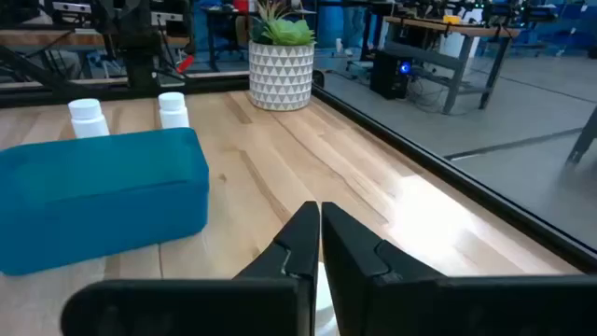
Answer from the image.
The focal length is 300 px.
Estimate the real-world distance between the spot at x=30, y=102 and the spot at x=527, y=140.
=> ~136 inches.
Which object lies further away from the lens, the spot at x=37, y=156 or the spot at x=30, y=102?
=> The spot at x=30, y=102.
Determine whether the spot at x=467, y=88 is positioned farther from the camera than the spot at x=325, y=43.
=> No.
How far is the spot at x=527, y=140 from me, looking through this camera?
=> ~110 inches.
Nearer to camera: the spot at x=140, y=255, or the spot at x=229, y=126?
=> The spot at x=140, y=255.
